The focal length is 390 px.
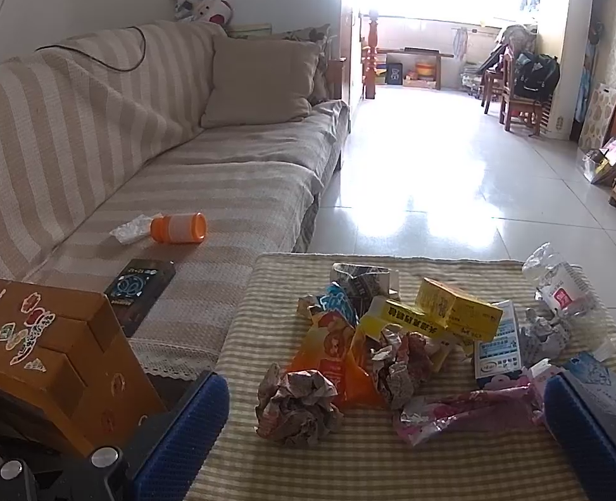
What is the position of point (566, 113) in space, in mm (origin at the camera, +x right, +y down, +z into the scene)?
(2045, -1178, 2530)

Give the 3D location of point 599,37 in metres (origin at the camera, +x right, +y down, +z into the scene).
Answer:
(2.176, -1.765, 2.087)

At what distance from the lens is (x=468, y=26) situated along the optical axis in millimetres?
3793

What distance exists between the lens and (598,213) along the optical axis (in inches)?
63.05

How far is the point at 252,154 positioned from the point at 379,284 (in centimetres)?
87.6

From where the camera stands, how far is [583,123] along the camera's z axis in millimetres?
2488

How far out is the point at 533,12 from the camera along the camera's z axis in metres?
2.755

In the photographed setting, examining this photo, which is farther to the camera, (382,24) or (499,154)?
(382,24)

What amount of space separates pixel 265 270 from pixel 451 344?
0.982 ft

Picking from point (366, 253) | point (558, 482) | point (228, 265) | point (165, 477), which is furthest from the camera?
point (366, 253)

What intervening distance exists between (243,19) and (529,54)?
2.231 meters

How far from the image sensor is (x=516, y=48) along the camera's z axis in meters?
2.631

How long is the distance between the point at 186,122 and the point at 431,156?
4.811 ft

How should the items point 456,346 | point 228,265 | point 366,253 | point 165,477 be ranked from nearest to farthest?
point 165,477
point 456,346
point 228,265
point 366,253

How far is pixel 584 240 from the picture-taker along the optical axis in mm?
1397

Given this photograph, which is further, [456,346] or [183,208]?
[183,208]

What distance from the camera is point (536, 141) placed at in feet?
8.379

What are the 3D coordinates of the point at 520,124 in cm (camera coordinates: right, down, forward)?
(174.8, -110.5, 281.9)

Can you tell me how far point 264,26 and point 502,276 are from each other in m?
1.875

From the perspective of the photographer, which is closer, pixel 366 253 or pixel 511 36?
pixel 366 253

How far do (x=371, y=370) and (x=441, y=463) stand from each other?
0.395 ft

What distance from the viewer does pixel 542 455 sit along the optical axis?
296 mm

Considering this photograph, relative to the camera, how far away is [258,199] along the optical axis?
0.929 metres
